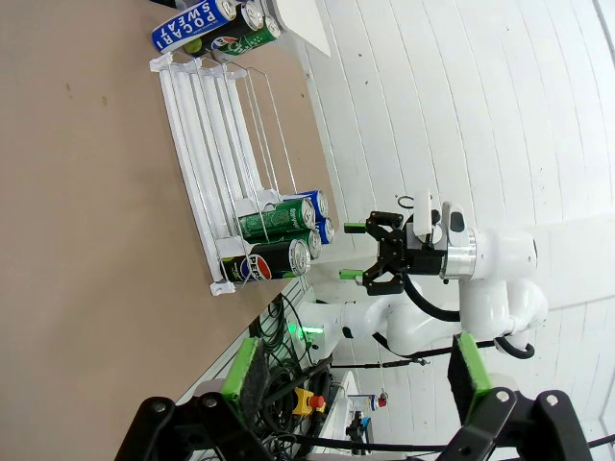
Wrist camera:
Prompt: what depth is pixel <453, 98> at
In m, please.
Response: From the viewpoint of this photo, pixel <453, 98> is 1.72 m away.

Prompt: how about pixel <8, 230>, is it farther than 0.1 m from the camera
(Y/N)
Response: Y

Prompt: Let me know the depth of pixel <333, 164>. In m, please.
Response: Pixel <333, 164> has a depth from the camera of 2.09 m.

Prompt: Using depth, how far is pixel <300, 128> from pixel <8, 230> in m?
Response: A straight line from pixel <300, 128> to pixel <8, 230> would be 0.82 m long.

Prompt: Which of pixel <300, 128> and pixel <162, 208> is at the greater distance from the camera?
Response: In terms of distance to the camera, between pixel <300, 128> and pixel <162, 208> the larger belongs to pixel <300, 128>.

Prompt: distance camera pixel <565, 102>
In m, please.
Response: The range from the camera to pixel <565, 102> is 1.48 m.

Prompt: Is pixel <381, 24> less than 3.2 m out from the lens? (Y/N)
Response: Y

